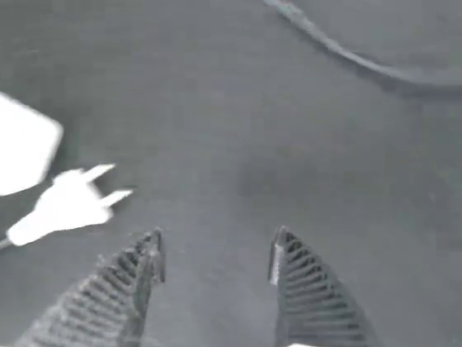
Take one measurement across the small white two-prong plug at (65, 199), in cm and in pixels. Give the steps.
Real span ≈ 2.4 cm
Opposite edges: (59, 174), (73, 229)
Apparent span = √((73 − 59)² + (229 − 174)²) = 57 px
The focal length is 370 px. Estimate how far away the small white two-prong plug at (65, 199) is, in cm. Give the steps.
Depth = focal length × real span / apparent span = 370 × 2.4 / 57 = 15.6 cm
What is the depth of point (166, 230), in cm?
16.4
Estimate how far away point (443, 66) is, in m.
0.148
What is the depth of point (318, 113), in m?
0.152
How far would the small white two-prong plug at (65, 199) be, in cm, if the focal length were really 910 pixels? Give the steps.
Depth = focal length × real span / apparent span = 910 × 2.4 / 57 = 38.3 cm
